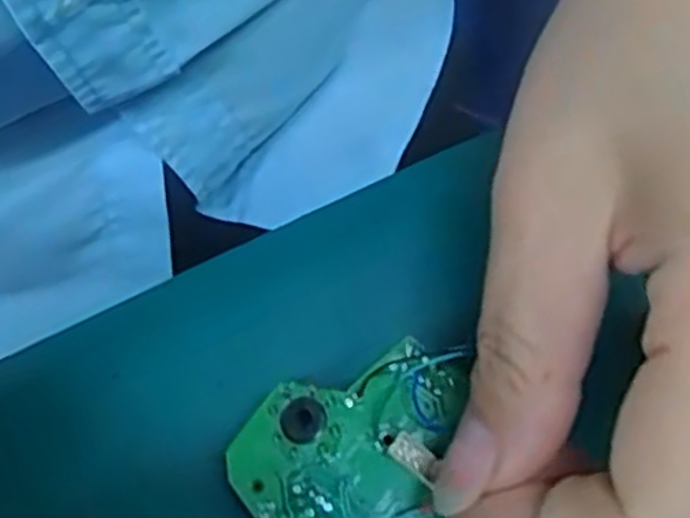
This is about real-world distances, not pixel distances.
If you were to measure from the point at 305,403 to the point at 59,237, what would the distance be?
16.6 cm

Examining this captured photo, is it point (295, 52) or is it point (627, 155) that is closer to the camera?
point (627, 155)

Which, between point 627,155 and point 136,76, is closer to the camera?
point 627,155

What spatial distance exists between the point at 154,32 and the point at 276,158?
11.0 cm

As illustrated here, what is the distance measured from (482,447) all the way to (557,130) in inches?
2.25

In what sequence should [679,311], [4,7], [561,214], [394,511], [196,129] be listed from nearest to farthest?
[679,311], [561,214], [394,511], [4,7], [196,129]

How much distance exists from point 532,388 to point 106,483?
0.097m

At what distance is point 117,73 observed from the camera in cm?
25.3

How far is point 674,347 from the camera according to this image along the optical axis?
0.123 meters

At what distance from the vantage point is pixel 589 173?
141mm

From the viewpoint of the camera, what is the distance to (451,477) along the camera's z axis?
156 mm

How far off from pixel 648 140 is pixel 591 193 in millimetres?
13

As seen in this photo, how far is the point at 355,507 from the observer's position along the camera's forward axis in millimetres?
178

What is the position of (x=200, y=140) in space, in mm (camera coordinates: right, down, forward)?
(-55, -45, 316)

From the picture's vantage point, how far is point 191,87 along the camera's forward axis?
11.91 inches

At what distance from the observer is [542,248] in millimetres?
146

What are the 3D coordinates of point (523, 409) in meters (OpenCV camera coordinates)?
(0.030, 0.025, 0.148)

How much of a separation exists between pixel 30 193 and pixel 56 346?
0.396 ft

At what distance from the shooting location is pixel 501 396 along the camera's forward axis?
0.150 metres

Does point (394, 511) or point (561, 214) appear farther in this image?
point (394, 511)

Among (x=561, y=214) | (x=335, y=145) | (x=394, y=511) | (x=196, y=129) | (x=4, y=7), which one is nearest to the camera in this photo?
(x=561, y=214)

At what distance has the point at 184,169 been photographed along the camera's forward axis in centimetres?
31.8

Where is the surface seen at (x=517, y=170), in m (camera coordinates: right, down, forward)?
(0.031, -0.016, 0.152)
